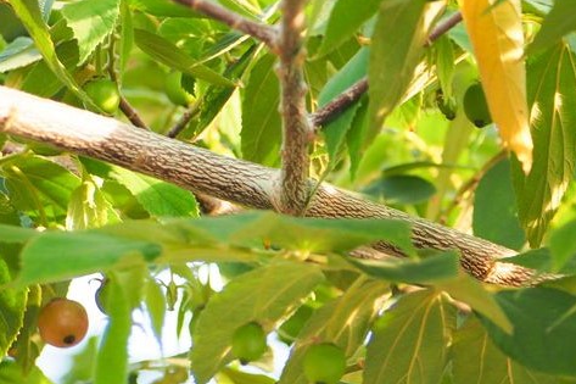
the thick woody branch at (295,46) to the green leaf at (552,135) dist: 11 cm
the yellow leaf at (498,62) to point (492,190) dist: 12 cm
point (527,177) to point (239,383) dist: 16 cm
